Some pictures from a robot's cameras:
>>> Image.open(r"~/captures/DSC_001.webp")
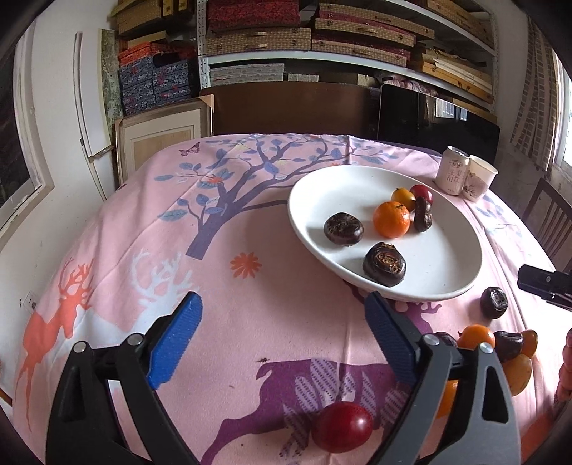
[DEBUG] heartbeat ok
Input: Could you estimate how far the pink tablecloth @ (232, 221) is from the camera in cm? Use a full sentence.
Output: The range from the camera to the pink tablecloth @ (232, 221) is 27.2 cm.
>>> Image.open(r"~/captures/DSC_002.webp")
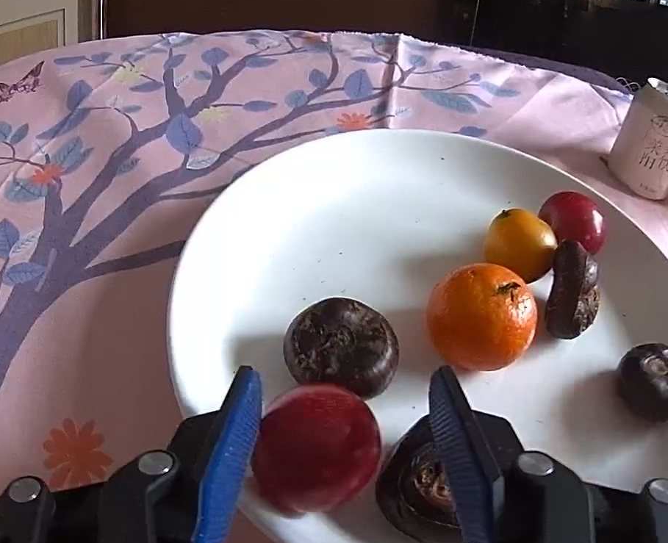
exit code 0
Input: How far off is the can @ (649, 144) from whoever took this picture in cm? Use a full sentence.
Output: The distance from the camera to the can @ (649, 144) is 28.2 cm.
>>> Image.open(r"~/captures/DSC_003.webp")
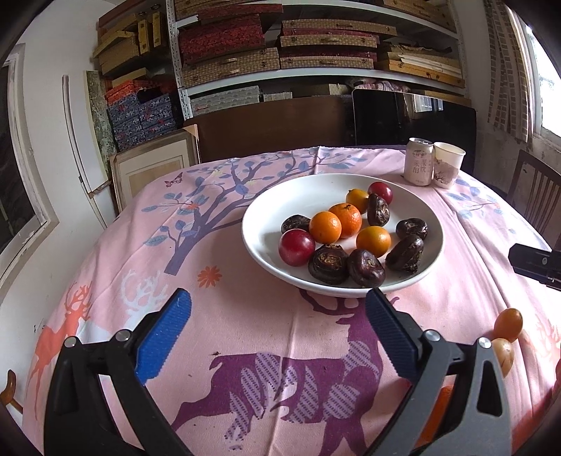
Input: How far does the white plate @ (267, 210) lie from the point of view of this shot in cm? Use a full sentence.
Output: The distance from the camera to the white plate @ (267, 210) is 30.5 cm.
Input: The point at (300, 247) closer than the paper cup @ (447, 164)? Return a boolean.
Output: true
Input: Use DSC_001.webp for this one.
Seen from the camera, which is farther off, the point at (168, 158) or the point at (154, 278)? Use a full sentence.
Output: When the point at (168, 158) and the point at (154, 278) are compared by camera distance, the farther is the point at (168, 158).
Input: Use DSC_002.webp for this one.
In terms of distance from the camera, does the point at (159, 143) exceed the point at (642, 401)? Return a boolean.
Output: true
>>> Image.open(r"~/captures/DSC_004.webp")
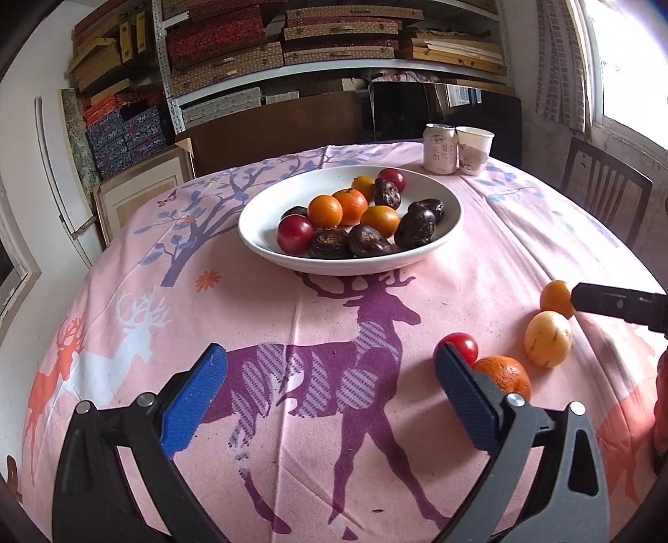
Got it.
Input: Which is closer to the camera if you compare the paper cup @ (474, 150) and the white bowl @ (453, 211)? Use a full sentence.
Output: In this photo, of the paper cup @ (474, 150) and the white bowl @ (453, 211), the one closer to the camera is the white bowl.
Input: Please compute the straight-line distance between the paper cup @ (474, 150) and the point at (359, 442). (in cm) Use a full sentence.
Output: Going straight from the paper cup @ (474, 150) to the point at (359, 442) covers 46.3 cm.
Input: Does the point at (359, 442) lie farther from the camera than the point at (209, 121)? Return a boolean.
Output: false
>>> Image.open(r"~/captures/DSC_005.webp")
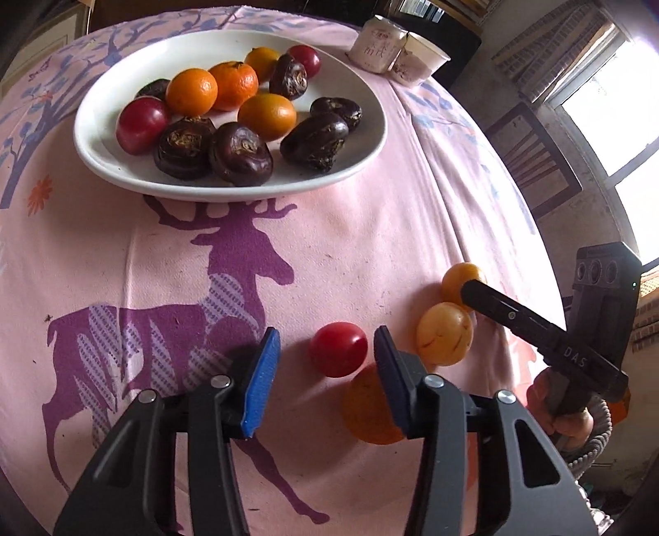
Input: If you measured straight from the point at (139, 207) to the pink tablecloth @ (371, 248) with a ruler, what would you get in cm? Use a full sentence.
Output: Going straight from the point at (139, 207) to the pink tablecloth @ (371, 248) covers 15.7 cm.
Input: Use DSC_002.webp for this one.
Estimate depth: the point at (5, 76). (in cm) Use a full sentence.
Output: The distance between the lens and the point at (5, 76) is 37.7 cm.
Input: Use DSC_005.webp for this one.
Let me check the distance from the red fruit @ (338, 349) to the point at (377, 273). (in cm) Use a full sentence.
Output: Measured point to point, the red fruit @ (338, 349) and the point at (377, 273) are 6.9 cm apart.
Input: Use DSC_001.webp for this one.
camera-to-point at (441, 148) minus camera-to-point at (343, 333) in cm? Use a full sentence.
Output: The extra depth of the point at (441, 148) over the point at (343, 333) is 79.5 cm.
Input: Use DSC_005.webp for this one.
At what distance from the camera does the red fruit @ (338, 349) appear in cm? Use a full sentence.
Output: Looking through the camera, the red fruit @ (338, 349) is about 11.6 cm away.
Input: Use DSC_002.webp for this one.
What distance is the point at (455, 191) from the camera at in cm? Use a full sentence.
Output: In camera coordinates, the point at (455, 191) has a depth of 26.5 cm.
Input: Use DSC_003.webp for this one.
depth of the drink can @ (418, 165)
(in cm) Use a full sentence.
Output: In camera coordinates, the drink can @ (418, 165) has a depth of 34.3 cm.
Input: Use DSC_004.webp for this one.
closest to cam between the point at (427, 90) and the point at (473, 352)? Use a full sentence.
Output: From the camera's viewpoint, the closer of the point at (427, 90) and the point at (473, 352) is the point at (473, 352).
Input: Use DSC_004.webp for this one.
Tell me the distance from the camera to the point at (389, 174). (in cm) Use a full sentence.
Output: The range from the camera to the point at (389, 174) is 32.2 cm.
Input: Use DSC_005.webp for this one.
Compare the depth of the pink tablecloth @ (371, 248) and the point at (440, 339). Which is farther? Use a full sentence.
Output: Comparing the point at (440, 339) and the pink tablecloth @ (371, 248), the more distant object is the pink tablecloth @ (371, 248).
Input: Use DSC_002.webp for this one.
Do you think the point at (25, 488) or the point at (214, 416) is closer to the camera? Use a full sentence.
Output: From the camera's viewpoint, the closer of the point at (25, 488) and the point at (214, 416) is the point at (25, 488).
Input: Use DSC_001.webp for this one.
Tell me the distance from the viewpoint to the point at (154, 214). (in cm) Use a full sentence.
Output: The photo places the point at (154, 214) at a depth of 27.9 cm.
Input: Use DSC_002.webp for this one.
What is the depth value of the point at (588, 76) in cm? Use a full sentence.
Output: From where the picture was taken, the point at (588, 76) is about 50.1 cm away.
